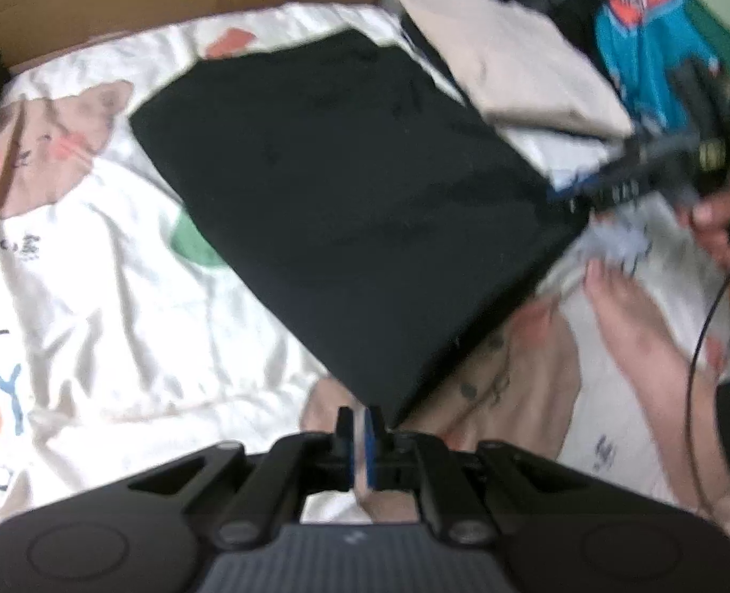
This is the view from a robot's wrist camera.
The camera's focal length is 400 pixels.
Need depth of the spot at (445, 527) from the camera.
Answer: 5.7 cm
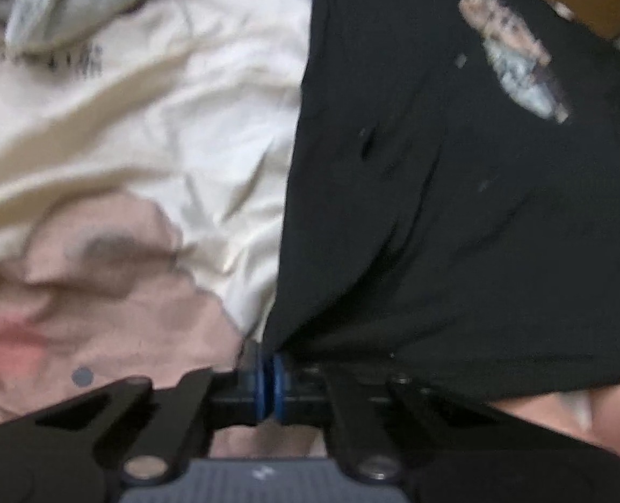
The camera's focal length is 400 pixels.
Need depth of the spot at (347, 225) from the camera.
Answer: 20.9 cm
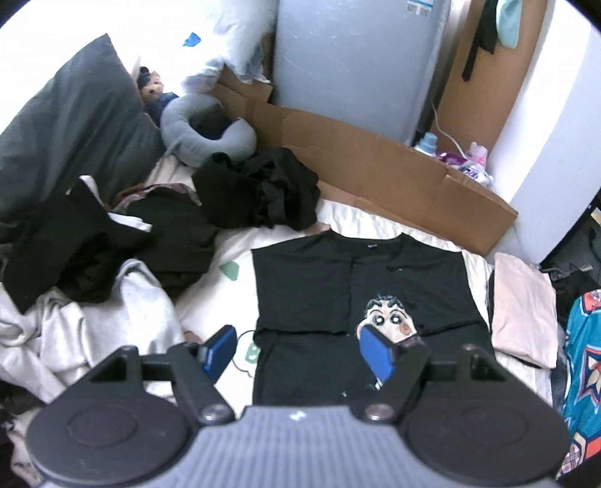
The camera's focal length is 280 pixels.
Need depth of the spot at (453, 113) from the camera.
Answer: 72.0 cm
